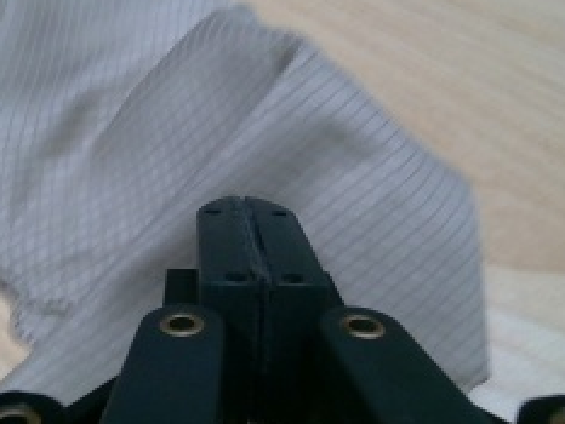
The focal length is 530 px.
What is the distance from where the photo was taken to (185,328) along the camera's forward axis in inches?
2.73

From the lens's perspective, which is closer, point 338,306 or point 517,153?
point 338,306

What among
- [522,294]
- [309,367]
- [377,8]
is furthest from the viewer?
[377,8]

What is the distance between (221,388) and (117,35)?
0.398ft

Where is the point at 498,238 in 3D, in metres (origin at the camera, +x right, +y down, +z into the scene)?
(0.054, 0.007, 0.143)

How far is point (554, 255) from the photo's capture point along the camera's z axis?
14.3 cm

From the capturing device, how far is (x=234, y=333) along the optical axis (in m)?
0.075

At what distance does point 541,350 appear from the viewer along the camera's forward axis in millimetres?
129

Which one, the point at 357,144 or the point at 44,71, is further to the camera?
the point at 44,71

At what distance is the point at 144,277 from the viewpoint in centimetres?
10.0

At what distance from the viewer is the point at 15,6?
146mm

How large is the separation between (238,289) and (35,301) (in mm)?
65

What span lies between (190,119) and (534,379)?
0.318 ft

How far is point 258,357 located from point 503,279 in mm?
83

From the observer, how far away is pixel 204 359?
62 millimetres

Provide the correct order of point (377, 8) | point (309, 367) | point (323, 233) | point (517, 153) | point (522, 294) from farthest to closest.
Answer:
point (377, 8)
point (517, 153)
point (522, 294)
point (323, 233)
point (309, 367)

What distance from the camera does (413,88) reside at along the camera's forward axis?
0.549ft

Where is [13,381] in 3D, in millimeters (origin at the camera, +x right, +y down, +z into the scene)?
(-47, 30, 86)

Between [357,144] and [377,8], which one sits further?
[377,8]

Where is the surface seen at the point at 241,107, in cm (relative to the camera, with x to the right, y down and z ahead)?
(-1.0, -2.4, 12.3)

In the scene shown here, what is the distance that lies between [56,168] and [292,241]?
73 millimetres

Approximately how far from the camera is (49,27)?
14.6 centimetres

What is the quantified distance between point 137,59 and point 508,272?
111 mm
